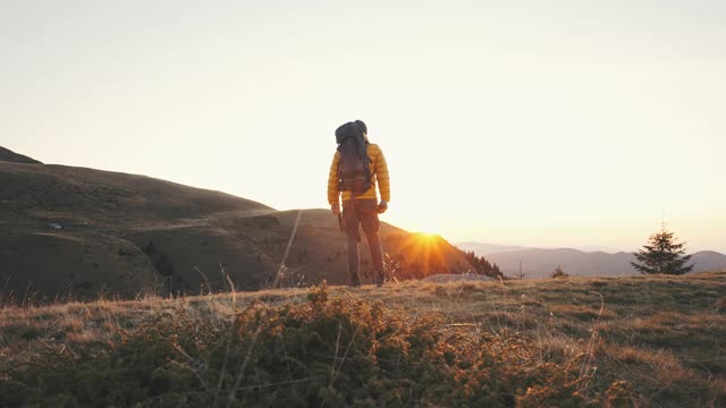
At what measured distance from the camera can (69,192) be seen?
58.8m

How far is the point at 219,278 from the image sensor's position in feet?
128

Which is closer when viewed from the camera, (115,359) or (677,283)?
(115,359)

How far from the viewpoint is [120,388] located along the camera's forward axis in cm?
229

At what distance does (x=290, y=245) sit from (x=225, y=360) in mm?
49019

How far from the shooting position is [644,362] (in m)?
4.44

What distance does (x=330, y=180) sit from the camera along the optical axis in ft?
34.4

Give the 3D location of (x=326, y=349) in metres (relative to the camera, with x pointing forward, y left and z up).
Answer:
(2.71, 0.22, -0.88)

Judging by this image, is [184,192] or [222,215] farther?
[184,192]

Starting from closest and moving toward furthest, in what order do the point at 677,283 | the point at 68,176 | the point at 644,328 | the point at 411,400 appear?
the point at 411,400
the point at 644,328
the point at 677,283
the point at 68,176

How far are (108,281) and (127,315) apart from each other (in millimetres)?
32310

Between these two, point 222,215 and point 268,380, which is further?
point 222,215

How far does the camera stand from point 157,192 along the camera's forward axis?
7225 centimetres

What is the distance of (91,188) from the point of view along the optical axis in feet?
205

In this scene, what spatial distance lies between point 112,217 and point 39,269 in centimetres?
2173

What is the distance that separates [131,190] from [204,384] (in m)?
74.5

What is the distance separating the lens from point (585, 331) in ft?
18.8

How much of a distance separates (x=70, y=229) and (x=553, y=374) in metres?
52.1

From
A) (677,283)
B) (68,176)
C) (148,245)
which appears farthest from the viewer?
(68,176)

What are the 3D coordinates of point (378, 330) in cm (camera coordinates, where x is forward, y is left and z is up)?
(299, -10, -84)

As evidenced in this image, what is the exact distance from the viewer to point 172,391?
221 centimetres

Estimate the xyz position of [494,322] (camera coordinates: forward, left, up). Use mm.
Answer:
(6023, -1760, -1593)

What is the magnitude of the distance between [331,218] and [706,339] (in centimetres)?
6006
